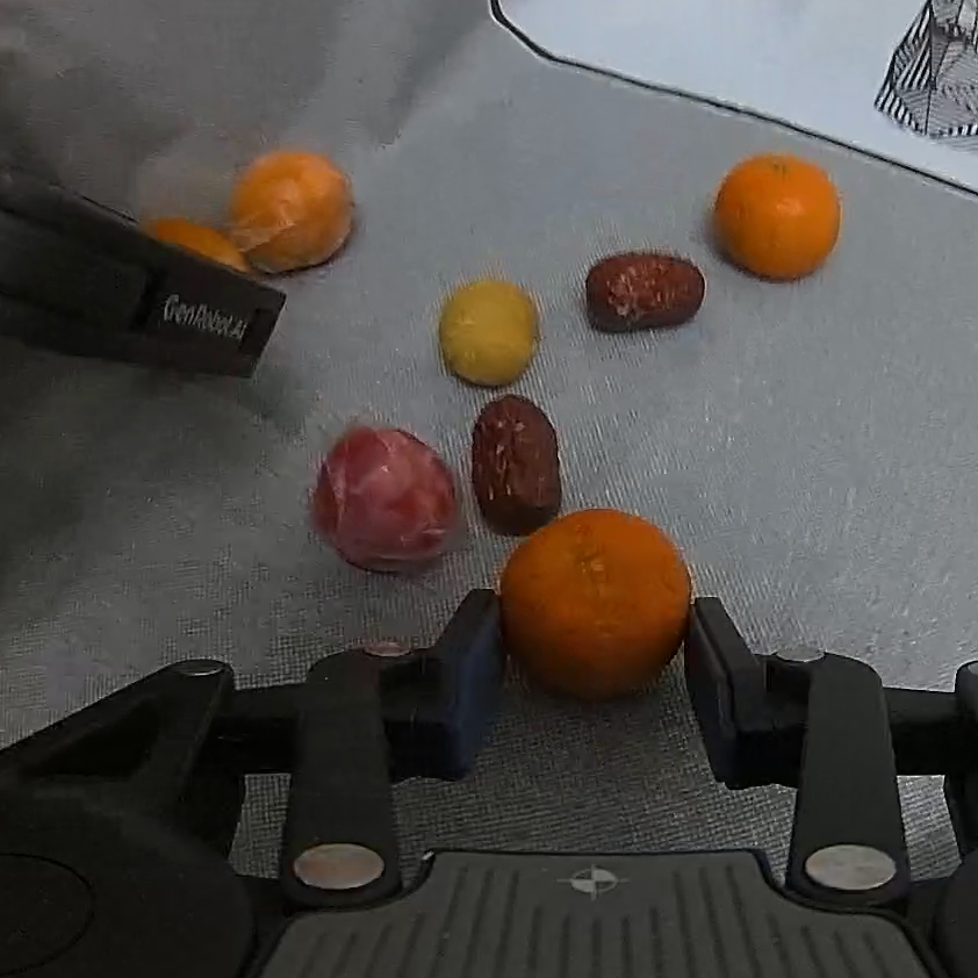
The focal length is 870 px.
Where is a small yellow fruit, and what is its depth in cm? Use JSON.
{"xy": [484, 328], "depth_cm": 21.7}
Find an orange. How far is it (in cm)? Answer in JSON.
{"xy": [594, 595], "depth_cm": 13.2}
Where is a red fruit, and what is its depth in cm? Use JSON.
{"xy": [387, 490], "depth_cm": 17.6}
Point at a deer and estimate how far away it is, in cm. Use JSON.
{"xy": [949, 86], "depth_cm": 32.2}
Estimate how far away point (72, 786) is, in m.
0.06
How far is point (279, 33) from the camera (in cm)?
25.8
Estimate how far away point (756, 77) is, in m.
0.34
